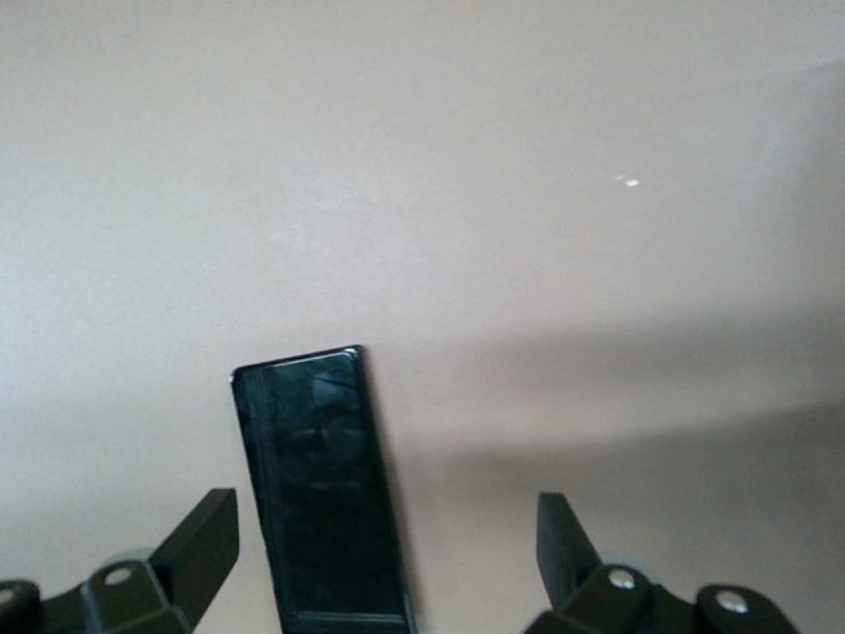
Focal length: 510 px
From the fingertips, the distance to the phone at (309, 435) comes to 11.3 cm.
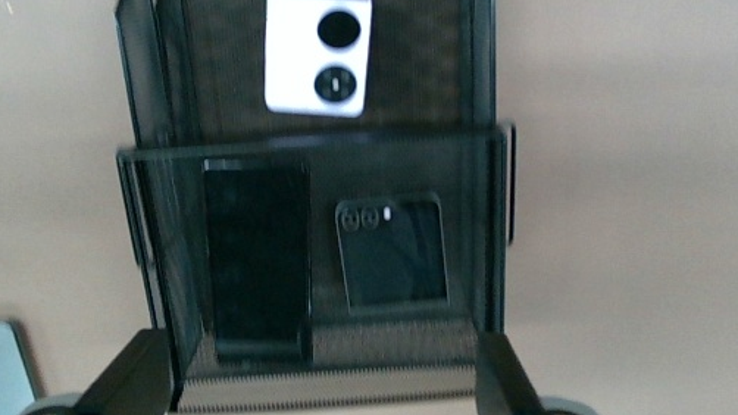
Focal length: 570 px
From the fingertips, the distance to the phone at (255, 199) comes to 23.4 cm.
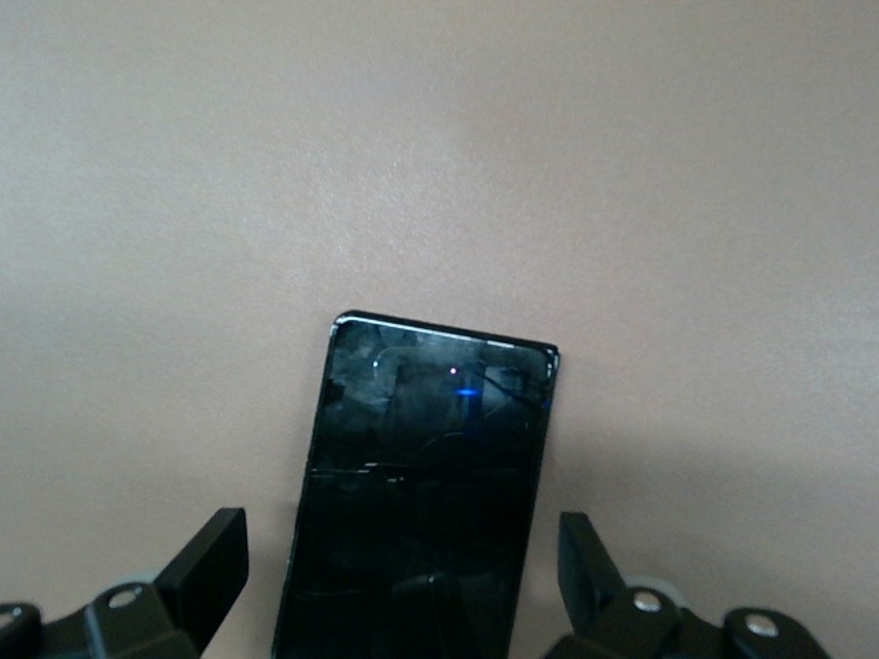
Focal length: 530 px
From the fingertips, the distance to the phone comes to 1.2 cm.
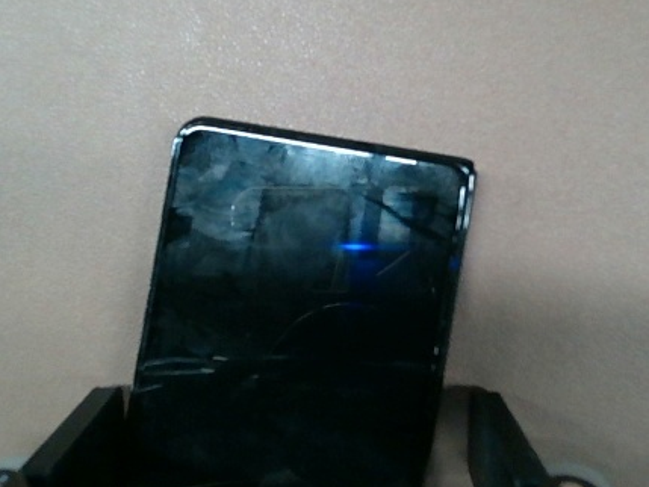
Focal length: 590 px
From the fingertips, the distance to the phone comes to 3.3 cm.
